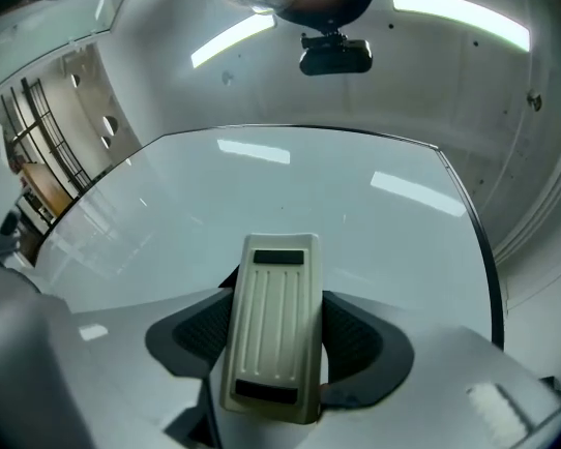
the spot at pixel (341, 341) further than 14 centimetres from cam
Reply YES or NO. NO
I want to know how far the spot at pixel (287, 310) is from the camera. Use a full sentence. The estimated depth of the spot at pixel (287, 310) from the camera is 7.9 centimetres.
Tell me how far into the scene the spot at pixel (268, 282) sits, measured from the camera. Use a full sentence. Along the camera's viewing axis, the spot at pixel (268, 282) is 9.0 centimetres out.
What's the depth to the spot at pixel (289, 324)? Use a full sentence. In camera coordinates, the spot at pixel (289, 324) has a depth of 7.6 centimetres.
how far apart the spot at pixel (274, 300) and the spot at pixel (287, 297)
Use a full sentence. The spot at pixel (274, 300) and the spot at pixel (287, 297) sit about 0.7 centimetres from each other.
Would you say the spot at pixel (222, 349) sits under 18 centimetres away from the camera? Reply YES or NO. YES
